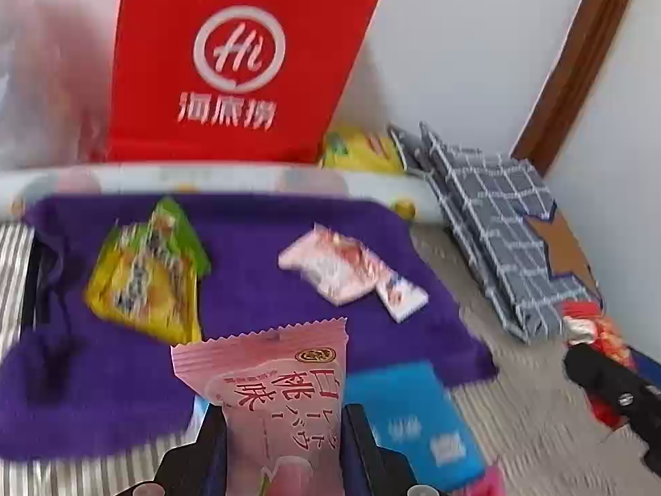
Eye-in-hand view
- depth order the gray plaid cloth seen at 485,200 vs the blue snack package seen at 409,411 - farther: the gray plaid cloth
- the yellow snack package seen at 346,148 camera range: 19.0 inches
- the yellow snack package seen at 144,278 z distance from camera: 10.0 inches
